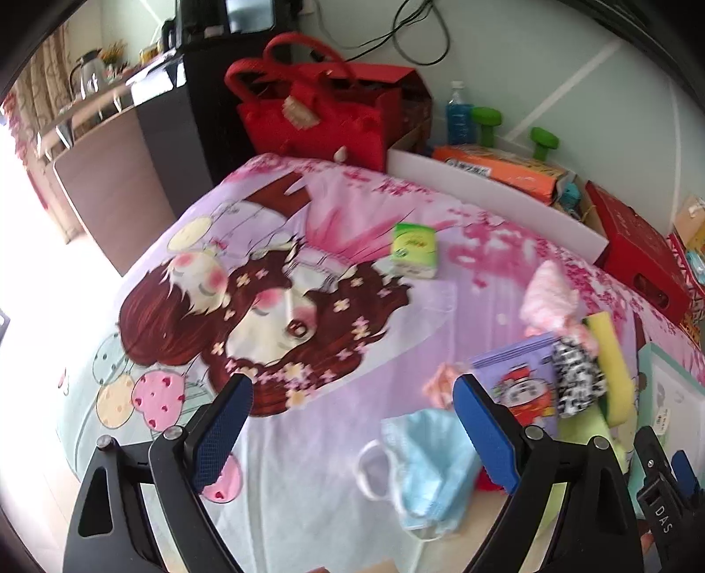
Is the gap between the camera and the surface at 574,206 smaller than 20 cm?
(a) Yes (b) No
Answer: (b)
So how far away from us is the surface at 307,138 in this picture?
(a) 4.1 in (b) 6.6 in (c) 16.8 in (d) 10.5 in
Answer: (c)
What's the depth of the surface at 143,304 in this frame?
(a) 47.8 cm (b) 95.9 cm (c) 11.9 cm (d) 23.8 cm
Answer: (d)
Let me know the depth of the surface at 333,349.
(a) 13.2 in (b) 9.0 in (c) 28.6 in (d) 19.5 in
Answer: (b)
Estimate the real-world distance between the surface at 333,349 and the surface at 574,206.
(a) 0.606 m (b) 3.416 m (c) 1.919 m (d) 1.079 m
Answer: (a)
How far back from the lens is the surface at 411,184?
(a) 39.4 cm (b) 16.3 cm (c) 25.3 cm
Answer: (a)
